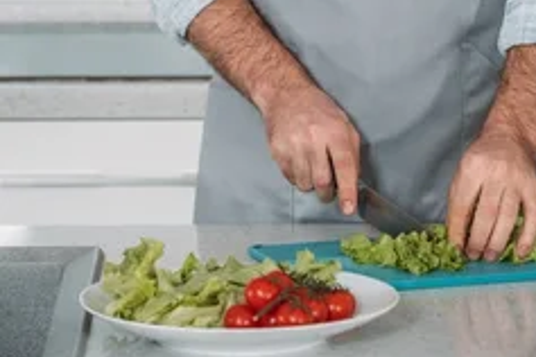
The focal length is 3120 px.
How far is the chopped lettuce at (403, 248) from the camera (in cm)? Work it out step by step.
Edge pixels: (350, 260), (456, 248)
True size ≈ 9.0 cm
Size in pixels = √((456 - 350)² + (260 - 248)²) = 107 px
Depth = focal length · true size / size in pixels = 3120 · 9.0 / 107 = 262.4 cm
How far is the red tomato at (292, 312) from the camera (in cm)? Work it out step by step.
Edge pixels: (271, 318), (312, 316)
True size ≈ 3.1 cm
Size in pixels = √((312 - 271)² + (318 - 316)²) = 41 px
Depth = focal length · true size / size in pixels = 3120 · 3.1 / 41 = 235.9 cm
